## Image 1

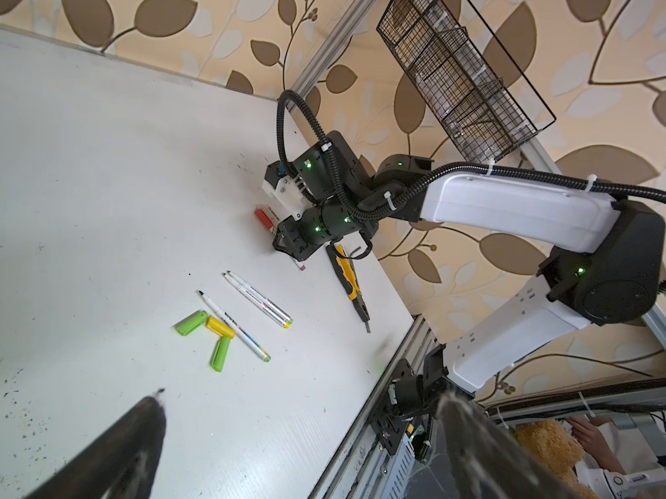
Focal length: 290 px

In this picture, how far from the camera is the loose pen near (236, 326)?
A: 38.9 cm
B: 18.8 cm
A

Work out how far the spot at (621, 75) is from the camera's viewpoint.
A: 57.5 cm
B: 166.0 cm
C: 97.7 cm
A

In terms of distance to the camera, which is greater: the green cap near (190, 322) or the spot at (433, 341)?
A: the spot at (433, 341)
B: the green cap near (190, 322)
A

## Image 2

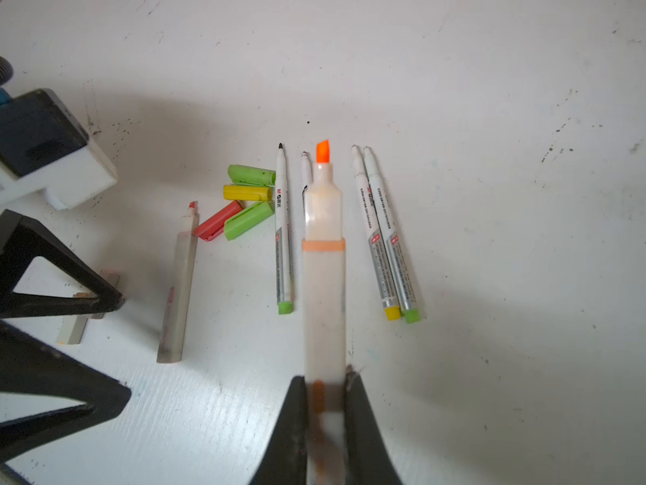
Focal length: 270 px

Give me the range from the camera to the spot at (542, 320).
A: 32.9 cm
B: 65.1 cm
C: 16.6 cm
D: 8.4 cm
C

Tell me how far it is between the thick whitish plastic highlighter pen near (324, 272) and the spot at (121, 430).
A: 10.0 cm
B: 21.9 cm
B

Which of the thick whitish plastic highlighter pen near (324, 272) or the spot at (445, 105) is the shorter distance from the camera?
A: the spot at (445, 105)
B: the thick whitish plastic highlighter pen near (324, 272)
B

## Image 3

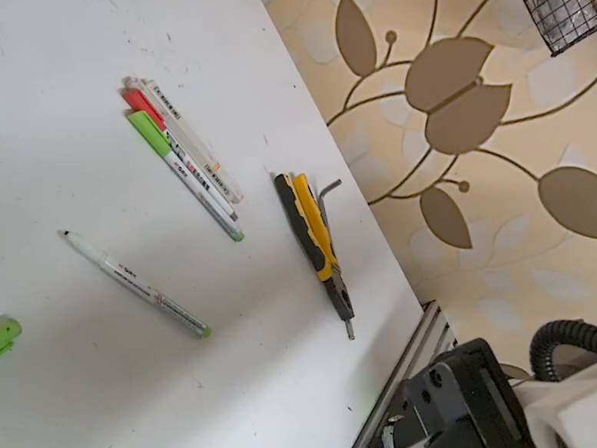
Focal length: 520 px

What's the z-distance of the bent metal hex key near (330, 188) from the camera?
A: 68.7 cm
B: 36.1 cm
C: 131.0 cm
A

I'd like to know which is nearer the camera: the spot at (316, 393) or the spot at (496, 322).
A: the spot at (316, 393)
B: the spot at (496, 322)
A

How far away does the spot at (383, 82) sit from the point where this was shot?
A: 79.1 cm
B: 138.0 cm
A

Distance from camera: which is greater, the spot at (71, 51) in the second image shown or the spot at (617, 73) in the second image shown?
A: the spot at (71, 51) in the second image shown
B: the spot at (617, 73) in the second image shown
A

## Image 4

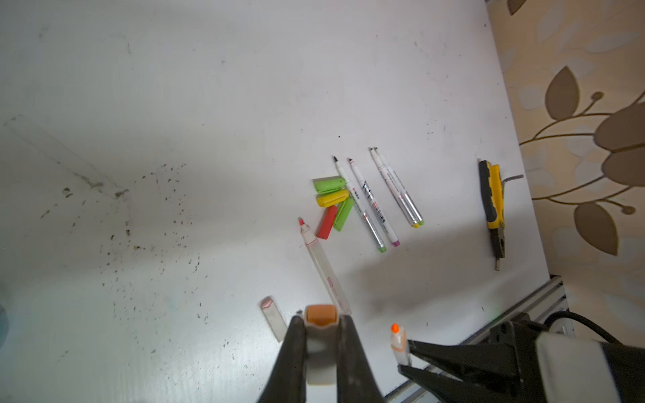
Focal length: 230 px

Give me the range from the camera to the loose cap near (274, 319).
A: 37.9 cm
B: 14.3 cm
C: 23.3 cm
C

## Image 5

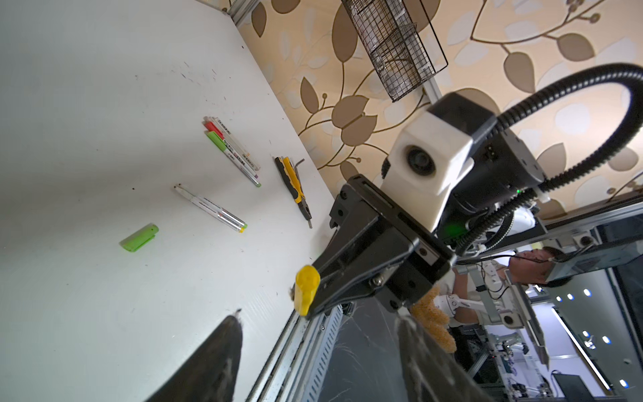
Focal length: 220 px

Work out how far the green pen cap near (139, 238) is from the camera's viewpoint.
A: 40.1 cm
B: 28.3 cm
B

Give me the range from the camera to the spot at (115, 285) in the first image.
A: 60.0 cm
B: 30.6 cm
B

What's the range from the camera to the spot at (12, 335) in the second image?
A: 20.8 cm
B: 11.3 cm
B

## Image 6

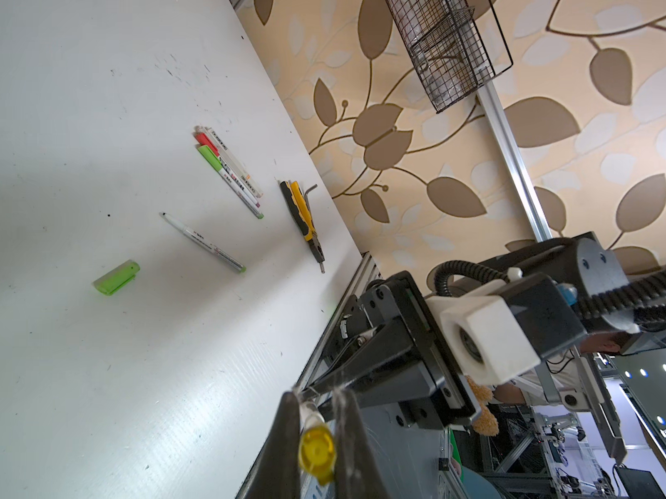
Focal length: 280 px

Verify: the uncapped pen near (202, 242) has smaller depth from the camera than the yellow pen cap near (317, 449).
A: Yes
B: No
B

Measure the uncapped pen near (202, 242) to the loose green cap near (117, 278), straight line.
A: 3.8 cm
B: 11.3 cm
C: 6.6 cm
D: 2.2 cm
B

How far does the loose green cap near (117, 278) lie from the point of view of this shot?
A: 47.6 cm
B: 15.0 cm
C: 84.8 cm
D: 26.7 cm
D

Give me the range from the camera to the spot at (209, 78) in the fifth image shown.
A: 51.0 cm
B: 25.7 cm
A

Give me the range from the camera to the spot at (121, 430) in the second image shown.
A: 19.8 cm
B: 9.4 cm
A

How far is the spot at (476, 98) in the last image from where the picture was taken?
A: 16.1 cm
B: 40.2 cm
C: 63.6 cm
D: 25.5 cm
C

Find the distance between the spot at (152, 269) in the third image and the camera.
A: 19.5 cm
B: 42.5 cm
B

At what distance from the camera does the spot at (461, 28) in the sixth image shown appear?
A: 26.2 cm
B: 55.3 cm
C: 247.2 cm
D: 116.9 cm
B

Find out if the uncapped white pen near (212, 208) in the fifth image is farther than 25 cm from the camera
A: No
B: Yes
B

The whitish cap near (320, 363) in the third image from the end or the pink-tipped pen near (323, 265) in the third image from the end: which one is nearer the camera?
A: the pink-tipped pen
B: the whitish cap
B

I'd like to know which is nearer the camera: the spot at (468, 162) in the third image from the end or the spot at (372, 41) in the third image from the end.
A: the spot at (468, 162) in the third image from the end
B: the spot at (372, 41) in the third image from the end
B

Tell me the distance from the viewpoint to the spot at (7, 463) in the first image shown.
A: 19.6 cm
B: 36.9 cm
A

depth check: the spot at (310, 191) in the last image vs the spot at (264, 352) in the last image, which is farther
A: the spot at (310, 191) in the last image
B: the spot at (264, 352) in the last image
A

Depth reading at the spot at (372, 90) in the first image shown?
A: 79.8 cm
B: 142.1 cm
A

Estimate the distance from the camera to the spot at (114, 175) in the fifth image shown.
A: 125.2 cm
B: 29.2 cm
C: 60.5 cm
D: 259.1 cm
B

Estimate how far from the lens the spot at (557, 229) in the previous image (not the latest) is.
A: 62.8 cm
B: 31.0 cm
A

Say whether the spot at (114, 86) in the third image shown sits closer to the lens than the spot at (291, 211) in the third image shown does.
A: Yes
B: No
A

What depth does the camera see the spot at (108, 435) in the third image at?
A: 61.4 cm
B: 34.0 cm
B

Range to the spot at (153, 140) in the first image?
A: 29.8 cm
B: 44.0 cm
B

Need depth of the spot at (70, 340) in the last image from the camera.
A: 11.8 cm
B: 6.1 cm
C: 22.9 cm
C

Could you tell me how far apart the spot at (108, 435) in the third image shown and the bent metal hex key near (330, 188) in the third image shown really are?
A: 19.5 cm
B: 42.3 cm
B

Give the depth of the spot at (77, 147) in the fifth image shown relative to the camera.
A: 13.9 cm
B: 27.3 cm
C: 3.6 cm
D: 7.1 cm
B

